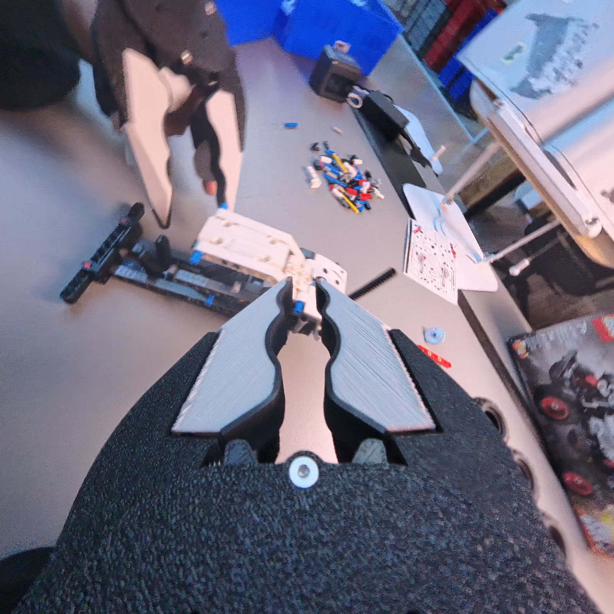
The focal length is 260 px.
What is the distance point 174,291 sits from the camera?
20.9cm

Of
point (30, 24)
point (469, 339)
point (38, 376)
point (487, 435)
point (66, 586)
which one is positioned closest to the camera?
point (66, 586)

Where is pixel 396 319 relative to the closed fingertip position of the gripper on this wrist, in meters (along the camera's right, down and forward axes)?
(0.113, 0.030, 0.174)

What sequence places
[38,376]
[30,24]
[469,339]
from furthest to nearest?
[469,339], [30,24], [38,376]

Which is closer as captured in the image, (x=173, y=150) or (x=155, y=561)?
(x=155, y=561)

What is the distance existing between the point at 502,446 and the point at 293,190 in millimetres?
346

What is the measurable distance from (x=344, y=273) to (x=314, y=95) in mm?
448

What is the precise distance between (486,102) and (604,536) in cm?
55.5

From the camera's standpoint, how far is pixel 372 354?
0.086 meters

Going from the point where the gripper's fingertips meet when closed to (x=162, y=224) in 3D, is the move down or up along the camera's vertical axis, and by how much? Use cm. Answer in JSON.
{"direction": "up", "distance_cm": 4.8}

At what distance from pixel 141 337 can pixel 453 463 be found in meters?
0.211

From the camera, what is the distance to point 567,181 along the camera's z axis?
1.024 ft

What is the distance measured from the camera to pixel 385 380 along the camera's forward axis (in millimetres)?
77

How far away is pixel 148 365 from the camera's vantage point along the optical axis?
191mm

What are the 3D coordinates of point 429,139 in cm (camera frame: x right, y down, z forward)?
(128.1, -174.0, 268.3)

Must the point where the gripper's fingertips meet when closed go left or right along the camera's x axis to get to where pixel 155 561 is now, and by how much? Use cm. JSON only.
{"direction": "left", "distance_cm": 2.4}

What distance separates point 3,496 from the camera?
137 mm

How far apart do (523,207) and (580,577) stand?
3.892 meters

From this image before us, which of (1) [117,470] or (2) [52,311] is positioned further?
(2) [52,311]

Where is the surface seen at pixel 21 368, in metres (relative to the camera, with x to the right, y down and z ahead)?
(-0.177, 0.039, 0.160)

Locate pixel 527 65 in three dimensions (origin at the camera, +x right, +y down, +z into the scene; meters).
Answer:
(0.281, -0.308, 0.328)

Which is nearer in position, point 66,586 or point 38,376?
point 66,586

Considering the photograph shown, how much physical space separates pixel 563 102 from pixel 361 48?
0.450 metres

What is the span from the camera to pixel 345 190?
0.390 m

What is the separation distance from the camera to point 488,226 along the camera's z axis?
7.913 feet

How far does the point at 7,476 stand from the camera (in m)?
0.141

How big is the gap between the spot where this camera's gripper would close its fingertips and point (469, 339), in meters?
0.333
